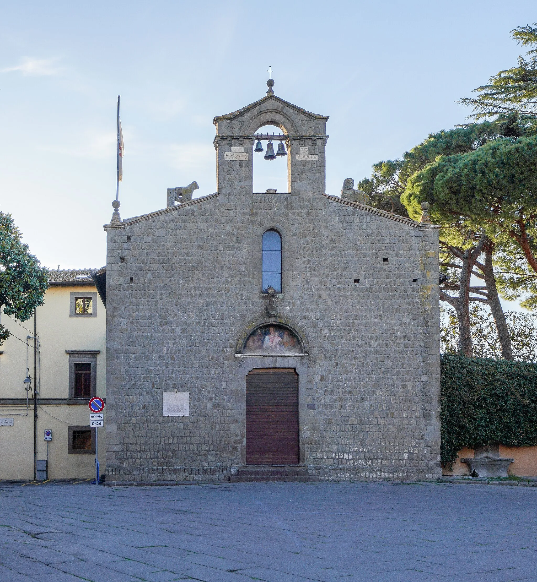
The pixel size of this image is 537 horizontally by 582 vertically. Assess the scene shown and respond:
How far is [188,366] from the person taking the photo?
20.0m

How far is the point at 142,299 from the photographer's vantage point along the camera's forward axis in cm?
2012

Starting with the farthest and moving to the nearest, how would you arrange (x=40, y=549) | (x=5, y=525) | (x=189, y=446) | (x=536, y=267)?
1. (x=536, y=267)
2. (x=189, y=446)
3. (x=5, y=525)
4. (x=40, y=549)

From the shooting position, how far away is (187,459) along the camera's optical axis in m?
19.6

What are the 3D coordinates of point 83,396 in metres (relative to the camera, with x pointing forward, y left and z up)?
(30.09, 7.64, -4.34)

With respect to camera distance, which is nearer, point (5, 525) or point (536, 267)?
point (5, 525)

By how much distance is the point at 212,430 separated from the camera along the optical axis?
19.8m

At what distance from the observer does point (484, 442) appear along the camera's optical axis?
833 inches

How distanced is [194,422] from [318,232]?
20.6ft

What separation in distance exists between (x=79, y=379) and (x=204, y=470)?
1235 cm

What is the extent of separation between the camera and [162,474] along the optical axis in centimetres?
1953

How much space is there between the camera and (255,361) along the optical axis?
20.1 m

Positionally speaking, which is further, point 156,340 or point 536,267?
point 536,267

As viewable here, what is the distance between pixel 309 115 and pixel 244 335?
259 inches

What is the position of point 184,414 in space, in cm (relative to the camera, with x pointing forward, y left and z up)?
(1975, 228, -334)

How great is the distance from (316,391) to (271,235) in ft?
15.0

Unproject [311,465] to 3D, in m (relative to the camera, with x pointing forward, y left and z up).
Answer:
(19.70, -1.17, -4.71)

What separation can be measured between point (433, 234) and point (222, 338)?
260 inches

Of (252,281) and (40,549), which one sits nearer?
(40,549)

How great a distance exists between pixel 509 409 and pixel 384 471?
14.7 ft

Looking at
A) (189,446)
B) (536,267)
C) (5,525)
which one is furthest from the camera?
(536,267)

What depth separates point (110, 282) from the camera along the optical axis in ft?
65.8

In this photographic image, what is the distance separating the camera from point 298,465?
1970cm
